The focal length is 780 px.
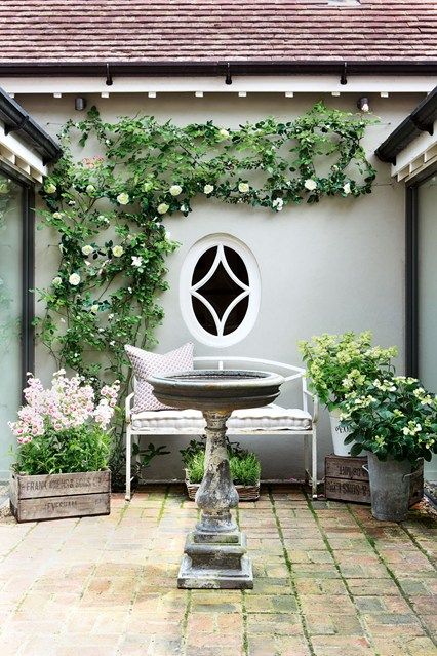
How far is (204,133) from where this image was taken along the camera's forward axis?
713 cm

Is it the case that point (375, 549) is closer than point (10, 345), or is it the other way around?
point (375, 549)

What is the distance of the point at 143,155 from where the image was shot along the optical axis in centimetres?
727

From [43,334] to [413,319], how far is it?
3405 millimetres

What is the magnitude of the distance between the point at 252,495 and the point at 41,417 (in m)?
1.85

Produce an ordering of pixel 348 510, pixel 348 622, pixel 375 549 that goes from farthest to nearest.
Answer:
pixel 348 510 > pixel 375 549 > pixel 348 622

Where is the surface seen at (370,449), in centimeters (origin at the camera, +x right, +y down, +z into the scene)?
(110, 88, 563)

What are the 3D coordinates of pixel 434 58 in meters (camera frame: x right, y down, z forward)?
(1.97, -2.46, 7.08)

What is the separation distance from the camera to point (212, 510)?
4.48 metres

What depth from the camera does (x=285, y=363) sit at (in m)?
7.28

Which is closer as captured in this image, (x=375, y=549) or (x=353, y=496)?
(x=375, y=549)

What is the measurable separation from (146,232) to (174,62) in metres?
1.53

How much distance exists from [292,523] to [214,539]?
4.81ft

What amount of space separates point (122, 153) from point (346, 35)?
2.51 meters

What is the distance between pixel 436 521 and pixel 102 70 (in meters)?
4.70

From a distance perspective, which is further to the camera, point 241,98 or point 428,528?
point 241,98

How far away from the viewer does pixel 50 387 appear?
287 inches

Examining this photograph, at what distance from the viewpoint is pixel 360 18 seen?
26.0ft

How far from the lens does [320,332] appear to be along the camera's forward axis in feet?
24.0

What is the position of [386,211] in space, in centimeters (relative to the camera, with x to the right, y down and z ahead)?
(157, -108, 727)

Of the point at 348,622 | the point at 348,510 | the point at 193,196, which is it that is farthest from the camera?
the point at 193,196

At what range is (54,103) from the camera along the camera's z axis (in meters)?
7.24

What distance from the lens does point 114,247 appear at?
7.06 meters
